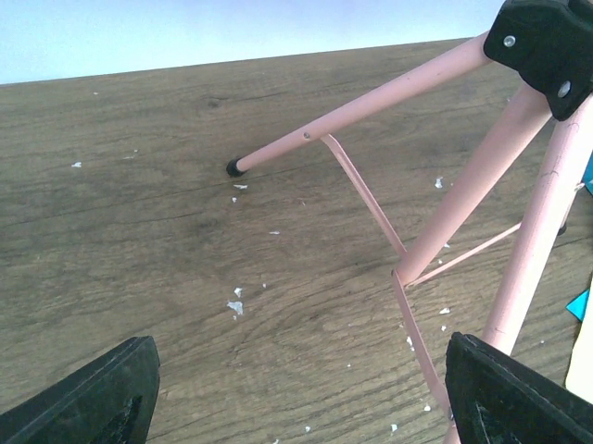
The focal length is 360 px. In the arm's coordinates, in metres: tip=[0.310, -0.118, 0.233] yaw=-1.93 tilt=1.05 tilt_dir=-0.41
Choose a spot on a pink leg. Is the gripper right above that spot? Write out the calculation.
Pink leg: at (569, 152)
Spot straight below the gripper: (279, 437)
Offset right in the picture ≈ 0.100 m
Offset up in the picture ≈ 0.072 m
Picture right, in the arm's axes = (cos(yaw), sin(yaw)) = (cos(-1.93), sin(-1.93)) = (-0.352, -0.936)
Picture up, in the arm's axes = (-sin(yaw), cos(yaw)) = (0.936, -0.352)
Move = offset right * picture right + offset up * picture up = 0.100 * (-0.352, -0.936) + 0.072 * (0.936, -0.352) = (0.032, -0.119) m
Target = tip + move = (0.310, -0.118) + (0.032, -0.119) = (0.342, -0.237) m
Distance to move = sqrt(0.032^2 + (-0.119)^2) = 0.123 m
Lined up (within 0.02 m)? 0.123 >= 0.02, so no
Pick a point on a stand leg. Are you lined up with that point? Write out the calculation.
Stand leg: at (525, 115)
Spot straight below the gripper: (279, 437)
Offset right in the picture ≈ 0.104 m
Offset up in the picture ≈ 0.107 m
Picture right, in the arm's axes = (cos(yaw), sin(yaw)) = (cos(-1.93), sin(-1.93)) = (-0.352, -0.936)
Picture up, in the arm's axes = (-sin(yaw), cos(yaw)) = (0.936, -0.352)
Move = offset right * picture right + offset up * picture up = 0.104 * (-0.352, -0.936) + 0.107 * (0.936, -0.352) = (0.064, -0.135) m
Target = tip + move = (0.310, -0.118) + (0.064, -0.135) = (0.374, -0.253) m
Distance to move = sqrt(0.064^2 + (-0.135)^2) = 0.149 m
Lined up (within 0.02 m)? 0.149 >= 0.02, so no
